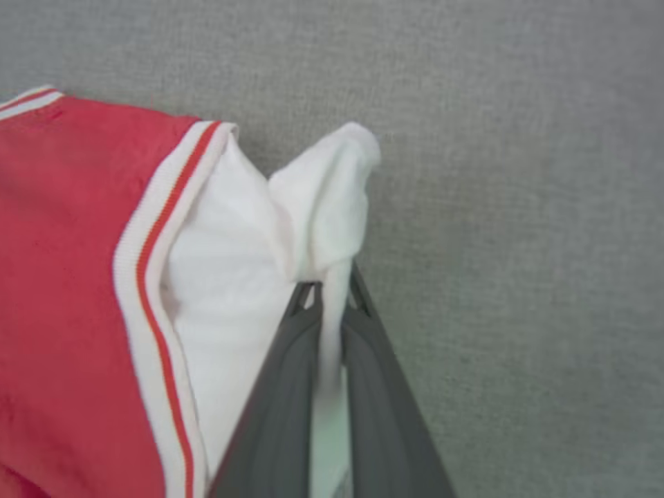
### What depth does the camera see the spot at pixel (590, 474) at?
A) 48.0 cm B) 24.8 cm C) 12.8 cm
C

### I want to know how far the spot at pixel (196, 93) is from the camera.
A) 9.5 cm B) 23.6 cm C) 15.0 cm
C

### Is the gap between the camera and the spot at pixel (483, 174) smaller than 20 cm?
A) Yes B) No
A

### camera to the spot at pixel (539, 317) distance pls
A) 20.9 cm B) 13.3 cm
B

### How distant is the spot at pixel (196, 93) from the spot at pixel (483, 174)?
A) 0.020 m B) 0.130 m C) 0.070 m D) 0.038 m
B

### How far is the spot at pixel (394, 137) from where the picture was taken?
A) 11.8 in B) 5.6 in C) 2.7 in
B

